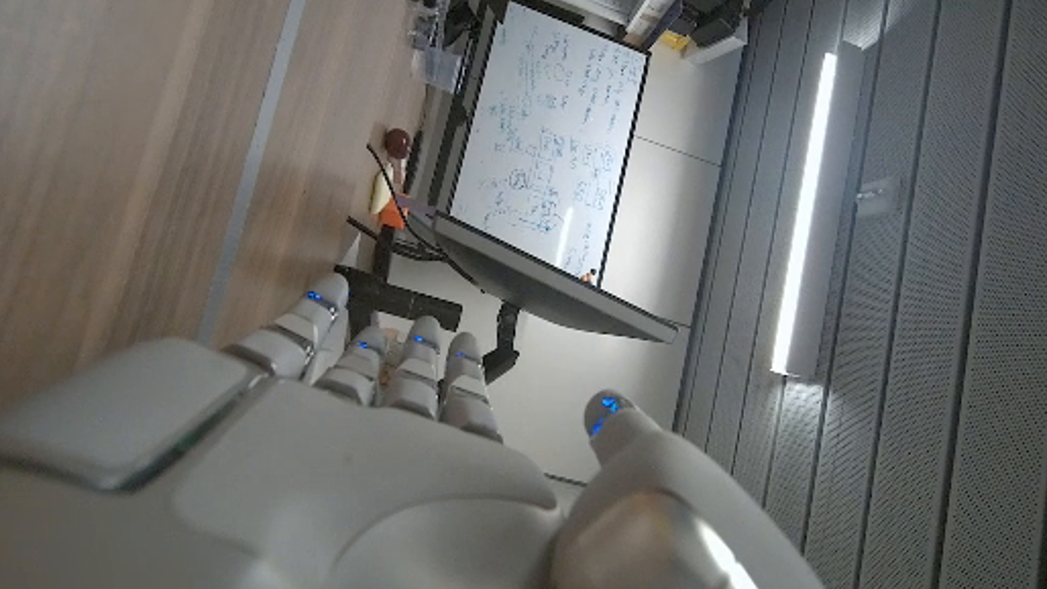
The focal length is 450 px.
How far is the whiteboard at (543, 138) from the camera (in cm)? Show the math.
Real size ≈ 68.5 cm
Endpoints: (474, 120), (624, 159)
Size in the image = √((624 - 474)² + (159 - 120)²) = 155 px
Depth = focal length × real size / size in the image = 450 × 68.5 / 155 = 198.9 cm
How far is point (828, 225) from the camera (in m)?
1.620
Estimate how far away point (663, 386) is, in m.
2.325
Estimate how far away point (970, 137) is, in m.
1.269
